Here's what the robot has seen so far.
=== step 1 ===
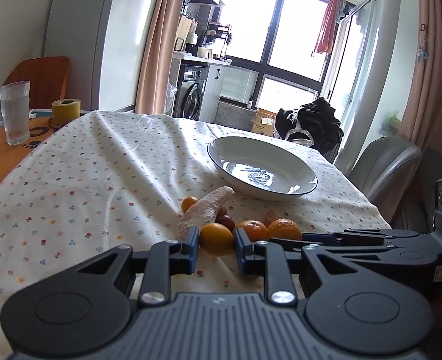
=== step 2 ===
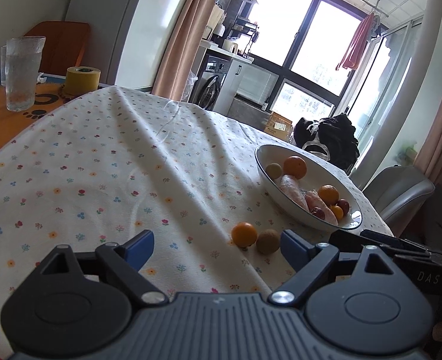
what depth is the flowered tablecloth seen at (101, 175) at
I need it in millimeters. Maybe 214 mm.
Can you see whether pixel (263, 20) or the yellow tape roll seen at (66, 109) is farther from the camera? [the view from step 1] That's pixel (263, 20).
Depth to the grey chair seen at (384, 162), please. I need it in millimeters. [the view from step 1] It's roughly 992 mm from the lens.
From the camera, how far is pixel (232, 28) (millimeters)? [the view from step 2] The depth is 2343 mm.
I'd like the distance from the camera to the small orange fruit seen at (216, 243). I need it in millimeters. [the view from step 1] The small orange fruit seen at (216, 243) sits about 135 mm away.
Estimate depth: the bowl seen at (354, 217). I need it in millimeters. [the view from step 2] It's about 305 mm away.
